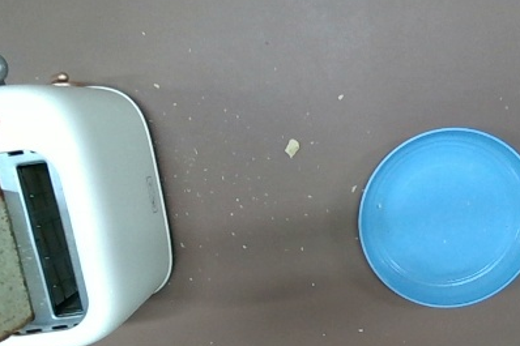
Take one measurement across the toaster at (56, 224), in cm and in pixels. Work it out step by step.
Real span ~ 21.3 cm
Edges: (19, 85), (89, 342)
Span in the image = sqrt((89 - 19)**2 + (342 - 85)**2) = 266 px
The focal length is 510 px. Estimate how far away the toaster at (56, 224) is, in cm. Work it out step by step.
Depth = focal length * real span / span in the image = 510 * 21.3 / 266 = 40.8 cm
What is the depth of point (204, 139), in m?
0.55
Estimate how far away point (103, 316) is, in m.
0.42
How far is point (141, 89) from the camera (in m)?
0.54
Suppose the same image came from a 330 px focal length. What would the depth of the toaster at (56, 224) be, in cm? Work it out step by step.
Depth = focal length * real span / span in the image = 330 * 21.3 / 266 = 26.4 cm
